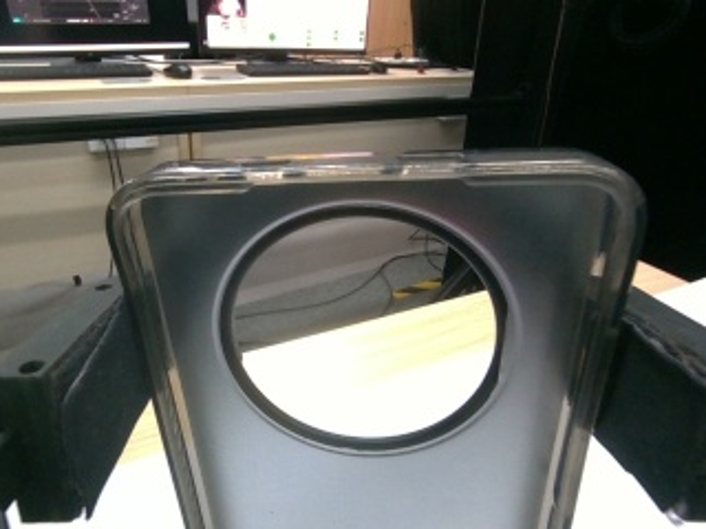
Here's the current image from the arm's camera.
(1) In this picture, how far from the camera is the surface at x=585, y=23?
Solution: Depth: 1.332 m.
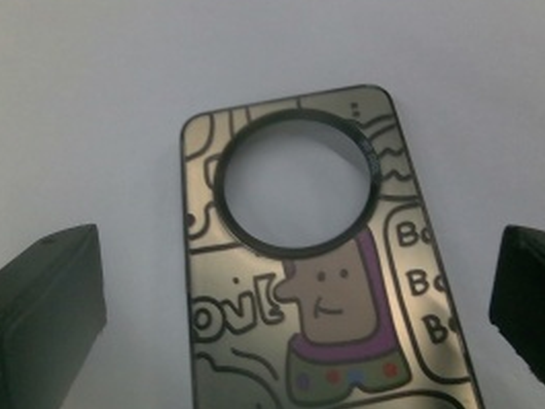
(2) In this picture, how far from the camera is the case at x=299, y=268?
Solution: Depth: 0.142 m.
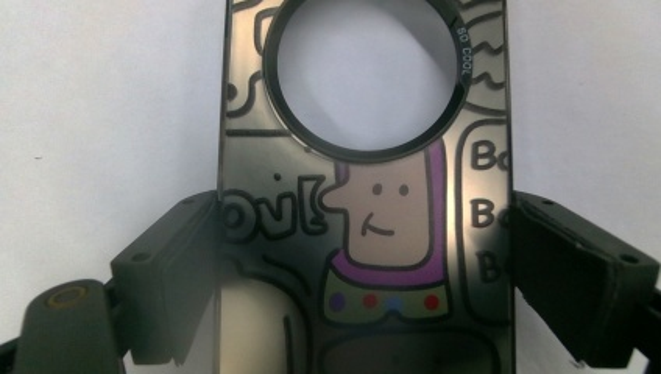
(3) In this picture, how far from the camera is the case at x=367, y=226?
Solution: Depth: 0.076 m.
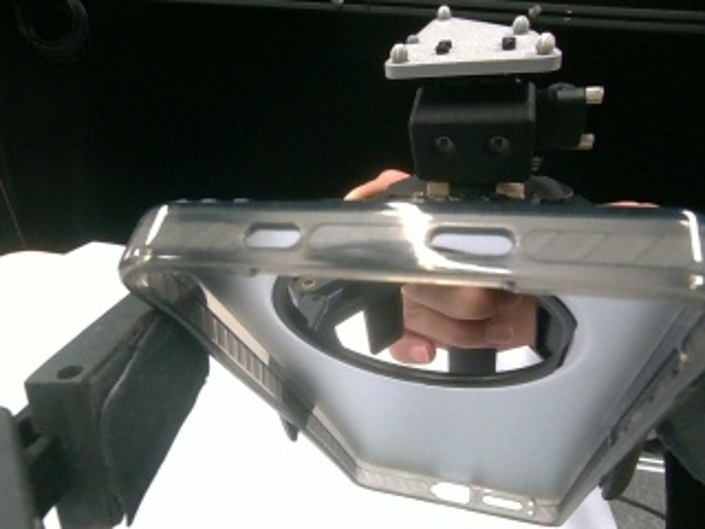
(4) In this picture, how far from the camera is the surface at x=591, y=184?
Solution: Depth: 1.067 m.
